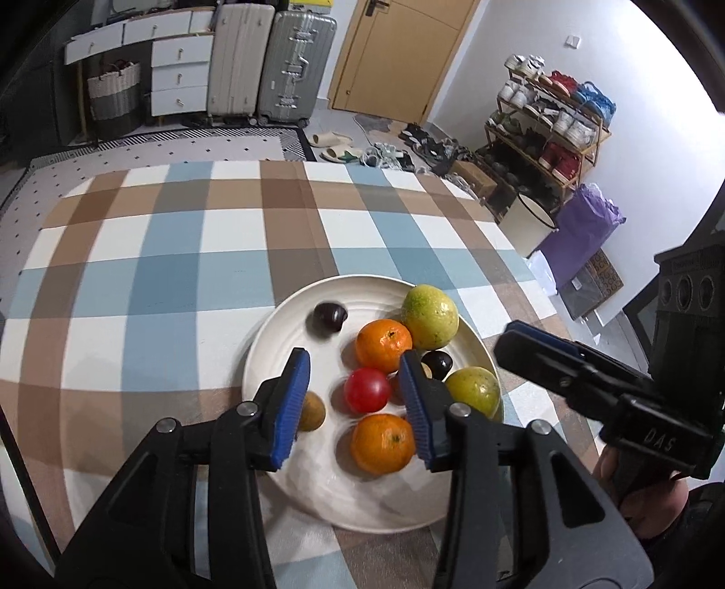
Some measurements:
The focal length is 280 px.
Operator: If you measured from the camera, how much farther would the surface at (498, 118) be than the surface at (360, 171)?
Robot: 876 mm
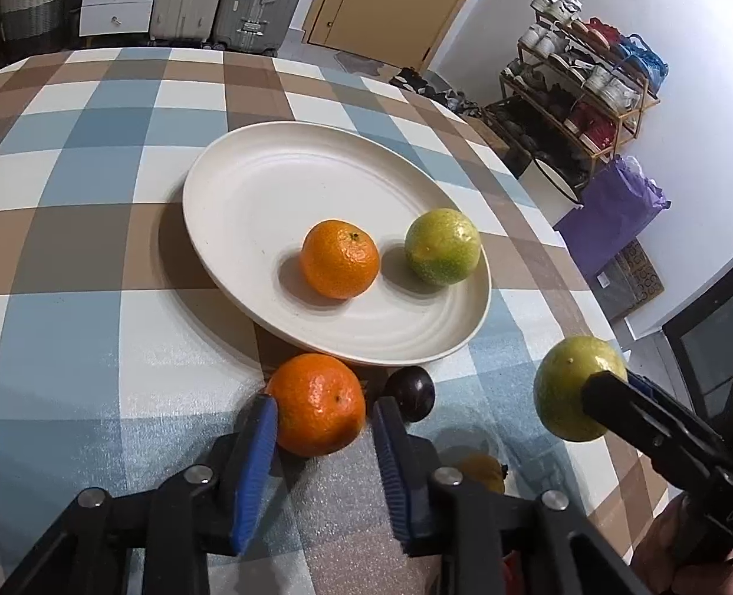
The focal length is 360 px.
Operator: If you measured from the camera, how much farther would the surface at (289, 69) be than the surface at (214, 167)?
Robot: 188 mm
